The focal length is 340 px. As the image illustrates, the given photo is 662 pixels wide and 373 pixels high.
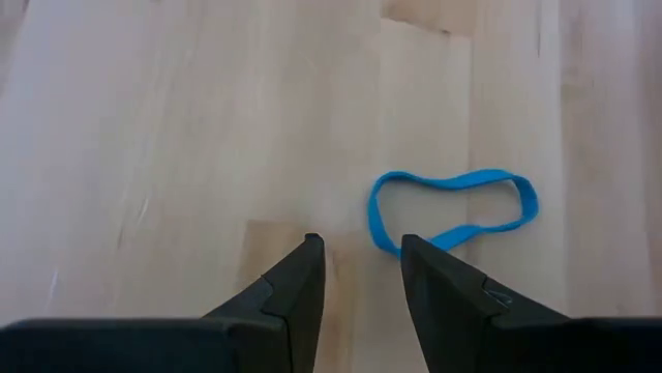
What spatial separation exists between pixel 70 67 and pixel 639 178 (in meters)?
0.241

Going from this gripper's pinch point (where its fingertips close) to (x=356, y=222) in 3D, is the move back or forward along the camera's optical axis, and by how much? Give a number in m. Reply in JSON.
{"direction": "forward", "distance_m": 0.018}

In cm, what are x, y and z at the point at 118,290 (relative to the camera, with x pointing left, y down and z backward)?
(7.1, 3.3, -11.0)

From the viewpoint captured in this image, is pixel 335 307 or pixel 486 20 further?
pixel 486 20

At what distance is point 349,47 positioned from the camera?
13.8 centimetres

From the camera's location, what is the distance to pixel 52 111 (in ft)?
0.374

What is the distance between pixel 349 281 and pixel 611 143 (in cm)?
13.9

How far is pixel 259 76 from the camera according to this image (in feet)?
0.423

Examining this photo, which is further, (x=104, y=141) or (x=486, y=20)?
(x=486, y=20)

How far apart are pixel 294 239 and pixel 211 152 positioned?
0.044 m

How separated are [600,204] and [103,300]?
20.1 centimetres

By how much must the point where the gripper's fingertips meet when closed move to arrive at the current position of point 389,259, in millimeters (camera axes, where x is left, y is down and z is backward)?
(-11, 7, -18)

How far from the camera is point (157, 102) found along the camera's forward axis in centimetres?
12.1

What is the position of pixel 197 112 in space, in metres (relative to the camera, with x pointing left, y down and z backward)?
(0.050, -0.028, -0.123)

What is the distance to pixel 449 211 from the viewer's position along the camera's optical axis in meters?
0.135

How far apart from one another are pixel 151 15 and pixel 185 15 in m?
0.012

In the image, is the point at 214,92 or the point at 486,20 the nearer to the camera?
the point at 214,92

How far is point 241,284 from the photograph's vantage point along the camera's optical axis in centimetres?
11.7

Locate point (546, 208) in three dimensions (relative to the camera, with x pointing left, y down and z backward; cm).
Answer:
(-9.2, 0.8, -14.3)

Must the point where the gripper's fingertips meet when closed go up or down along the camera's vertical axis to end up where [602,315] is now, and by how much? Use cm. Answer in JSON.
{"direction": "down", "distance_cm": 3.4}

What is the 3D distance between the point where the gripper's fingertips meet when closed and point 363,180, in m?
0.031

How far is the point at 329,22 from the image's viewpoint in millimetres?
138

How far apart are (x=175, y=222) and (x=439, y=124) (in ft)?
0.357

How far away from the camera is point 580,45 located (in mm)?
160

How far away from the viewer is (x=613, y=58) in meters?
0.162
